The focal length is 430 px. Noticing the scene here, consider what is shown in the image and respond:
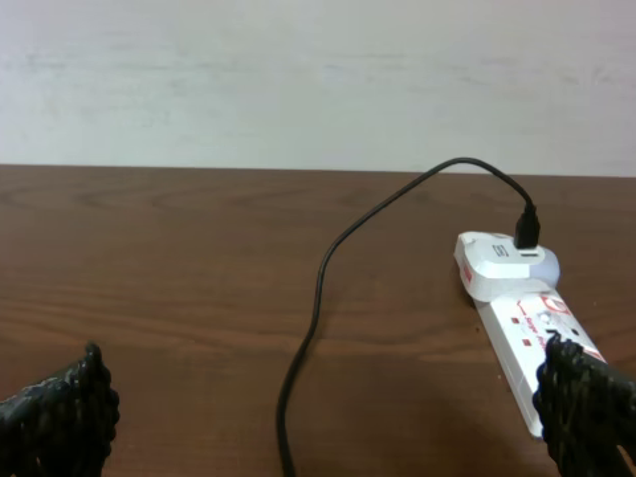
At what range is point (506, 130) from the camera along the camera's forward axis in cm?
57.9

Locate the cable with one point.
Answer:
[310, 333]

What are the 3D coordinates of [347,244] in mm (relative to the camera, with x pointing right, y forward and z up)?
(31, 448, -6)

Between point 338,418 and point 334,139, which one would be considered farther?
point 334,139

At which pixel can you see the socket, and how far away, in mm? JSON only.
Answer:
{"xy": [521, 305], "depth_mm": 316}

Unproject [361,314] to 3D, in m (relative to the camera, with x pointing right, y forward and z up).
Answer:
(0.036, 0.357, -0.063)

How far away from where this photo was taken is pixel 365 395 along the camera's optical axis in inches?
11.35

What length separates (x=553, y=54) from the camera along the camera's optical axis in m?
0.526

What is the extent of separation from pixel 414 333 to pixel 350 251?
125mm

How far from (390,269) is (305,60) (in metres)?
0.300

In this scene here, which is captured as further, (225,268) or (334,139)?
(334,139)

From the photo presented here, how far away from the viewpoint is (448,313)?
357 millimetres

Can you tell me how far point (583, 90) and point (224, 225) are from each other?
0.484 metres

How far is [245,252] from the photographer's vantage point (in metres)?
0.437

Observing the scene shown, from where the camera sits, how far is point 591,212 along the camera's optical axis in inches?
19.75

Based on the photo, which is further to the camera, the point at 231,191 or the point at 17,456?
the point at 231,191

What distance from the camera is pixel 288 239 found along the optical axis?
0.459 m

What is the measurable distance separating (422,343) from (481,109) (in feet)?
1.217

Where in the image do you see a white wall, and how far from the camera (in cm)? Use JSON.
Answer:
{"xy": [322, 80], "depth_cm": 55.4}

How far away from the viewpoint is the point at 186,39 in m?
0.533
